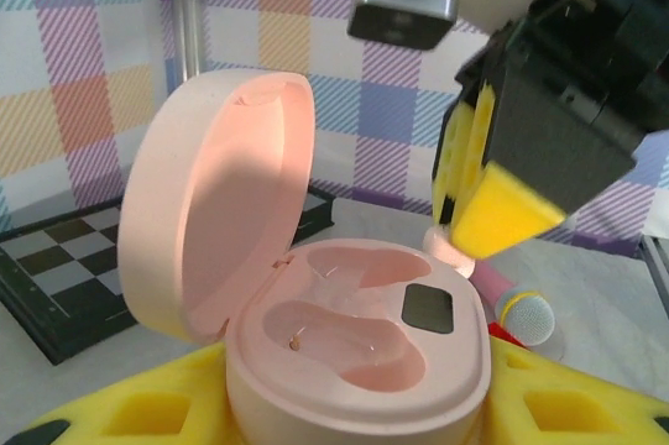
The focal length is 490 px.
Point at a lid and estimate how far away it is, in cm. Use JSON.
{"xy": [215, 197], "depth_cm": 8.1}
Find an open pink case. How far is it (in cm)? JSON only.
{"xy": [349, 362], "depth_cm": 6.8}
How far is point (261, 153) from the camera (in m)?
0.094
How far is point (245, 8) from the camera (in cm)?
76.3
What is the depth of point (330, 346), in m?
0.071
